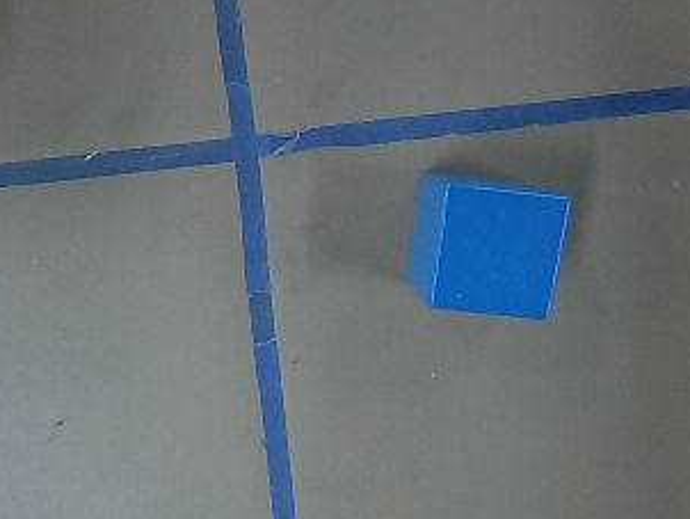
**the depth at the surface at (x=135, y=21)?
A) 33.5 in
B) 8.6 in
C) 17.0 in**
C

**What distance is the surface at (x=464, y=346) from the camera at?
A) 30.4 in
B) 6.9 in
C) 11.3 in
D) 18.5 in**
D

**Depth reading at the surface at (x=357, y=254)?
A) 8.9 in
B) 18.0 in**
B

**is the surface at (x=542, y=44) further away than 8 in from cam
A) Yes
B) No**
A

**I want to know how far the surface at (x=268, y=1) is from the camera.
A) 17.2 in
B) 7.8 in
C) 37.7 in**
A

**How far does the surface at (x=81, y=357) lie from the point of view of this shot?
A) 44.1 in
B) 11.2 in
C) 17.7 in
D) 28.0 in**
C

